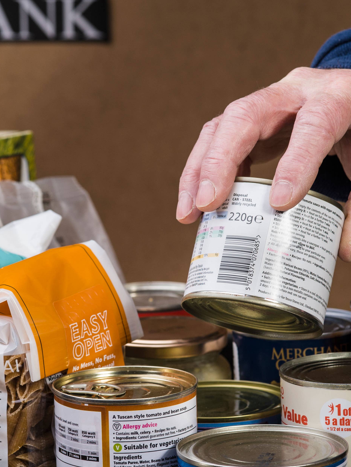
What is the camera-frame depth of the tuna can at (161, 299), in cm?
138.0
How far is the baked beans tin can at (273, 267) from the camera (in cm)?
113.6
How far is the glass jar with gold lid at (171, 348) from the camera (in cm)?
126.3
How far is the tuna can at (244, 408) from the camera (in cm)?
119.7
